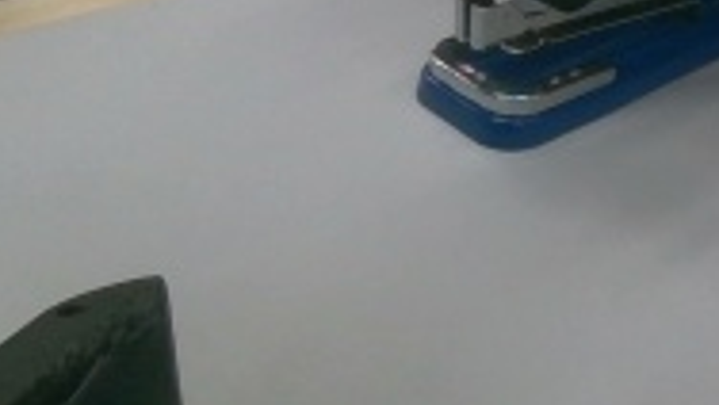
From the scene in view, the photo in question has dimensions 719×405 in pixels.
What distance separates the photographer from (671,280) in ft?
0.69

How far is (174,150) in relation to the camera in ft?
0.93

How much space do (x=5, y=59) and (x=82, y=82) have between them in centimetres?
4.1

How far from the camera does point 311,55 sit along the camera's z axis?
0.33 m

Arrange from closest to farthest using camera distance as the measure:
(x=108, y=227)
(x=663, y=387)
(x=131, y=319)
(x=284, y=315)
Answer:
1. (x=131, y=319)
2. (x=663, y=387)
3. (x=284, y=315)
4. (x=108, y=227)

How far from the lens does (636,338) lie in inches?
7.68

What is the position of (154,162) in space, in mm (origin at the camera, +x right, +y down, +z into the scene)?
(-64, -12, 277)

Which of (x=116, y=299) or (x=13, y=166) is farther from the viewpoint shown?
(x=13, y=166)

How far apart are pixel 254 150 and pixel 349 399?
11.2cm

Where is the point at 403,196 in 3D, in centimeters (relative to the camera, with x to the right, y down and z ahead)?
(1.4, -0.1, 25.0)

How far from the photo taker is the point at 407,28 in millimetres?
344

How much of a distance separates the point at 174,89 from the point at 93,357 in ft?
0.81

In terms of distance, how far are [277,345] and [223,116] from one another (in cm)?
11.6

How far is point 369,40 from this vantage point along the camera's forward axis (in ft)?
1.11

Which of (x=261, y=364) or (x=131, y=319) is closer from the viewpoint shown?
(x=131, y=319)

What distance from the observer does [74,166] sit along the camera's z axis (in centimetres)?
27.9

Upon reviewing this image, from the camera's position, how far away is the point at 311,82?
0.31 metres

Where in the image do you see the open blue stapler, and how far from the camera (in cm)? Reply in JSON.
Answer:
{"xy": [602, 36], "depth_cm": 28.2}
